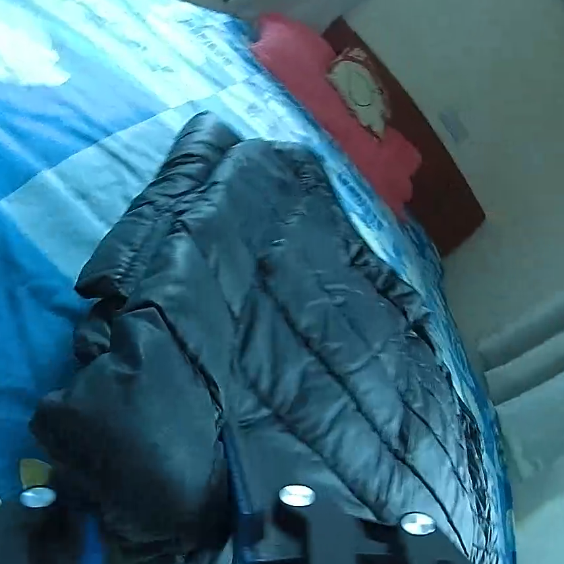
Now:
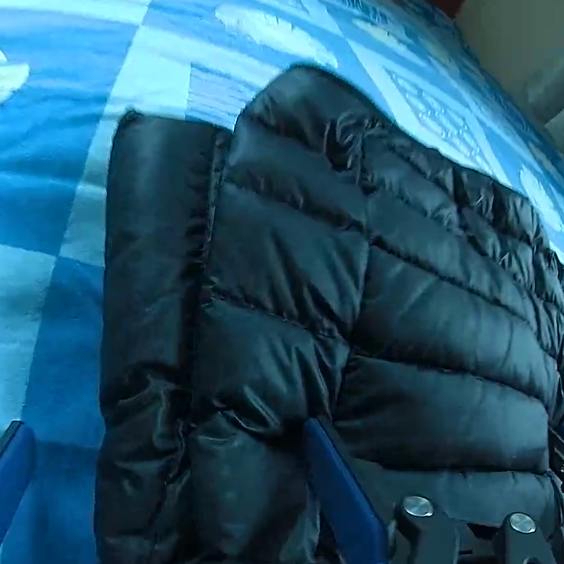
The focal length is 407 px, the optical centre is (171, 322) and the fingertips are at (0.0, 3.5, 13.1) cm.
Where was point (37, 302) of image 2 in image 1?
out of view
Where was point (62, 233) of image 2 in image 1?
[9, 193]
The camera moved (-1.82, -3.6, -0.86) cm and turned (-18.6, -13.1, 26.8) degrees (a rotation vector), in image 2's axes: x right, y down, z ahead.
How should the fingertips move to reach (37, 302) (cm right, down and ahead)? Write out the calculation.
Same point in image 1: out of view, so can't triangulate
Depth by eye ≈ 13.6 cm
Right of the camera = (x − centre x) × depth ÷ focal length = (37 − 171) × 13.6 ÷ 407 = -4.5 cm
Down from the camera = (y − centre y) × depth ÷ focal length = (302 − 322) × 13.6 ÷ 407 = -0.7 cm
From the fingertips = (right, down, depth) − fingertips = (-4.5, -0.7, 13.6) − (0.0, 3.5, 13.1) = (-4.5, -4.2, 0.5) cm
Would closing now pinch that exact spot? no
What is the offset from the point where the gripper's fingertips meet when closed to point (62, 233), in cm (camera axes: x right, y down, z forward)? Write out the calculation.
Same point in image 1: (9, 193)
Lens distortion: noticeable, but triangulation still works here
Corrected for the turn = (9, 193) rotated by (18.6, 13.1, -26.8) degrees = (20, 125)
Shift in y = 125 − 233 = -108 px
Pixels from centre = 125 − 322 = -197 px
Depth = (focal length × move down − pixels from centre × move ahead) ÷ shift = (407 × (-3.6) − (-197) × (-0.86)) ÷ (-108) = (-1465.2 − 169.42) ÷ (-108) = -1634.62 ÷ (-108) = 15.1 cm
Right of the camera ≈ -4.2 cm
Down from the camera ≈ -3.5 cm
From the fingertips = (right, down, depth) − fingertips = (-4.2, -3.5, 15.1) − (0.0, 3.5, 13.1) = (-4.2, -7.0, 2.0) cm
Would closing now pinch that exact spot? no
